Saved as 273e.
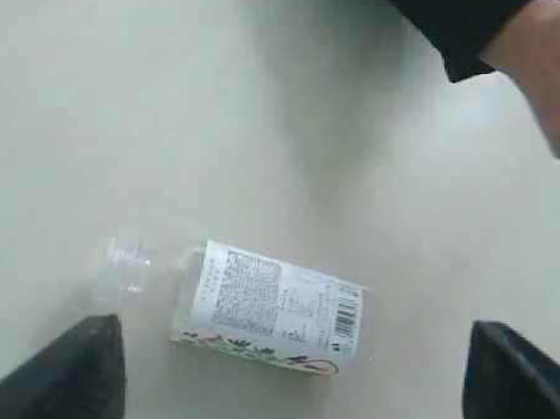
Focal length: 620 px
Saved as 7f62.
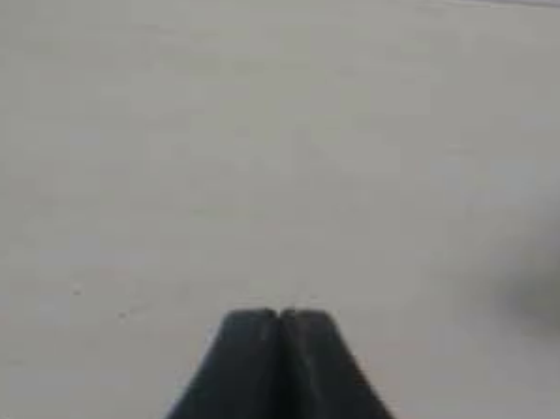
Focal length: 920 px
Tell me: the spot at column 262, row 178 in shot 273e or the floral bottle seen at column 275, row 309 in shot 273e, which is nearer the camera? The floral bottle seen at column 275, row 309 in shot 273e.
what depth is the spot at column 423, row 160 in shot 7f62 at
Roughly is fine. Approximately 50cm.
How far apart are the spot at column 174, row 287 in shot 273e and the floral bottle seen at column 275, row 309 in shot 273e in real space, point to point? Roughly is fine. Approximately 8cm.
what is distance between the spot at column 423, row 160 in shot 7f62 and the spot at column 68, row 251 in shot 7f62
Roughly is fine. Approximately 20cm.
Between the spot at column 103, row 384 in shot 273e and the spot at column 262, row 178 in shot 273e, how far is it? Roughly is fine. Approximately 37cm.
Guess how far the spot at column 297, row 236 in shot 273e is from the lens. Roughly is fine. Approximately 47cm.
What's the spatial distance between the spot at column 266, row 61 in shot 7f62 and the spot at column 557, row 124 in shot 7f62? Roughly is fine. Approximately 18cm.
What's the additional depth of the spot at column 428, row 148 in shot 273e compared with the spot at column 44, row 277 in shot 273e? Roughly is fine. Approximately 14cm.
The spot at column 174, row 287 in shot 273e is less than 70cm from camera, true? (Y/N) Y.
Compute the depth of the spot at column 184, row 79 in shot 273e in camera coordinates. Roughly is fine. Approximately 47cm.
